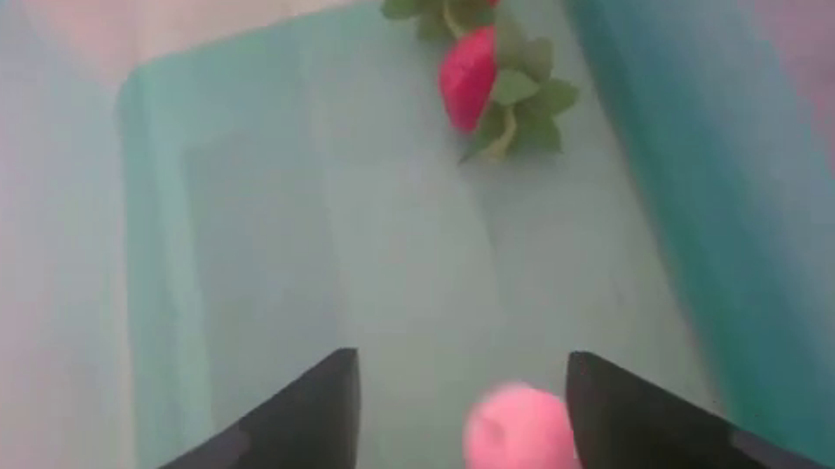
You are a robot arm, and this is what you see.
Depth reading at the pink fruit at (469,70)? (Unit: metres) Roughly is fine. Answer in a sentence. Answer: The camera sees the pink fruit at (469,70) at a depth of 0.17 m.
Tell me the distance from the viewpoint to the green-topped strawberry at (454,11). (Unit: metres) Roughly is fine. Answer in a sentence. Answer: The green-topped strawberry at (454,11) is at a depth of 0.18 m.
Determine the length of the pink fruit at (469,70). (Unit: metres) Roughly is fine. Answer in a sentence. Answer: The maximum extent of the pink fruit at (469,70) is roughly 0.03 m.
